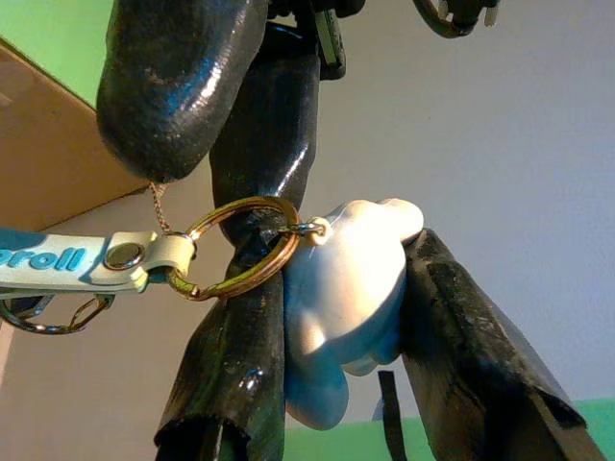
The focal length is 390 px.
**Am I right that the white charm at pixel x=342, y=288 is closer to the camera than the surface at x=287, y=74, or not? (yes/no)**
Yes

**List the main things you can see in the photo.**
black gripper fingers, white figurine keychain, gold ring, strap, metal clasp, brown cardboard-like surface

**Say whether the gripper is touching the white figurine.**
yes

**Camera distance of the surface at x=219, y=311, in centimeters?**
6.8cm

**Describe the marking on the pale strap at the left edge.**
blue raised letters, partly cut off

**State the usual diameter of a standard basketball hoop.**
about 46 cm (18 inches)

